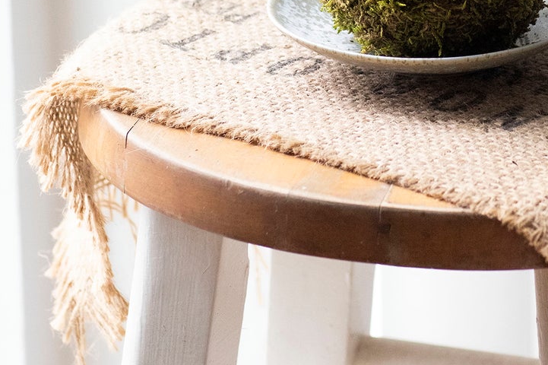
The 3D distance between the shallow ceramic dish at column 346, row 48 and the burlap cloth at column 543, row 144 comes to 4 inches.
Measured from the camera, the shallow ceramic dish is 35 inches away.
